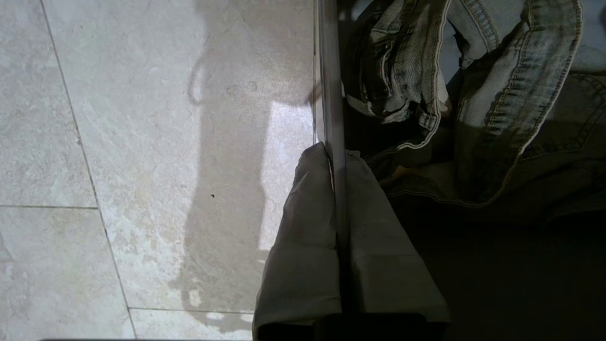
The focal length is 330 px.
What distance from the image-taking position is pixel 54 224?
53.6 cm

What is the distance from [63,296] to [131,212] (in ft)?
0.83

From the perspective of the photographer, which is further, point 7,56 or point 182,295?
point 182,295

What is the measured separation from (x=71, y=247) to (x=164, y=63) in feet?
1.21

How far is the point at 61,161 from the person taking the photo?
0.49 m

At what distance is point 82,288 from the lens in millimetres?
583

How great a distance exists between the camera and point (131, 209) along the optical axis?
1.684 ft

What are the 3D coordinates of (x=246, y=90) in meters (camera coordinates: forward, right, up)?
(0.433, -0.076, 0.107)

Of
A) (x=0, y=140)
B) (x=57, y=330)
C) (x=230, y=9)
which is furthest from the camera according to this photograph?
(x=57, y=330)

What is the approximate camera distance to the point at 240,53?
0.42 m

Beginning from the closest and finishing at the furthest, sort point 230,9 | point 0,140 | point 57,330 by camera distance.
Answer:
point 230,9 < point 0,140 < point 57,330

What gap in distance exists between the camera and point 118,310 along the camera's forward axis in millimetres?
596

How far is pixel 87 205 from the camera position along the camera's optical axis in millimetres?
517

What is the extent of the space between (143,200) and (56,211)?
15.7cm

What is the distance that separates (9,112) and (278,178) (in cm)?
40.2

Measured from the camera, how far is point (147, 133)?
46.4 centimetres

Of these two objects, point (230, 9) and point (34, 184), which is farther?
point (34, 184)

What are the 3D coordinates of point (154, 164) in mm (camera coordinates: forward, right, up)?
(481, -222, 10)

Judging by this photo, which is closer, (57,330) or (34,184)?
(34,184)

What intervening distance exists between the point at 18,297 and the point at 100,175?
1.120 feet

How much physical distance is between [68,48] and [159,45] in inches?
4.98

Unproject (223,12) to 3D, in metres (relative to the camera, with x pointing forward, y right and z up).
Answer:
(0.401, -0.100, 0.196)

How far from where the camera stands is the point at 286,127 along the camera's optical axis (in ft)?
1.47
